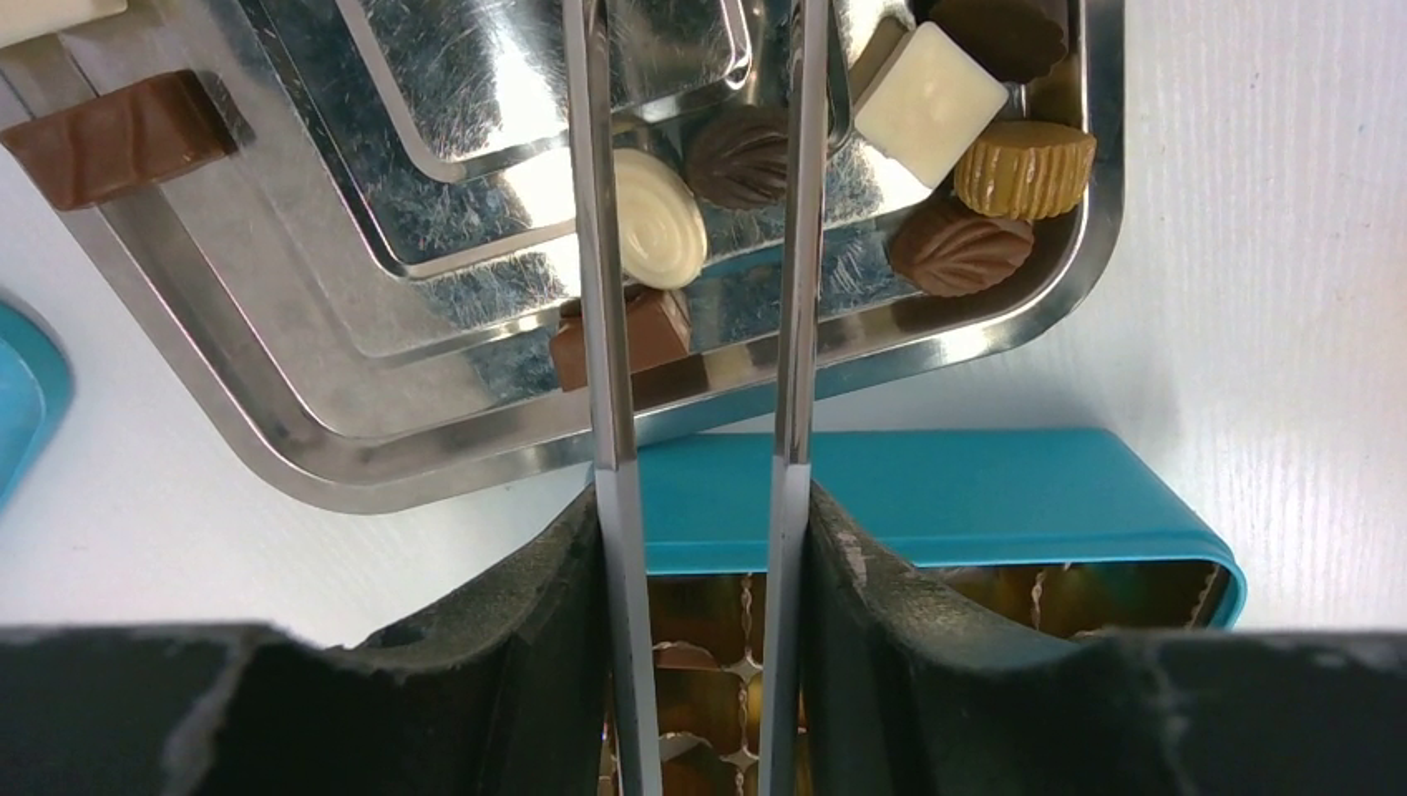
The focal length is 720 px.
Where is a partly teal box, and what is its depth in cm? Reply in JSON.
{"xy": [974, 498], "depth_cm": 19.7}
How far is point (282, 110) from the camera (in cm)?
17.6
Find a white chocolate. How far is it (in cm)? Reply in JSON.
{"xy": [929, 103], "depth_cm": 16.4}
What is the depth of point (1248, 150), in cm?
19.1
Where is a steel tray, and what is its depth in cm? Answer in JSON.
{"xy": [339, 272], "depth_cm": 19.6}
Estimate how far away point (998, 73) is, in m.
0.17
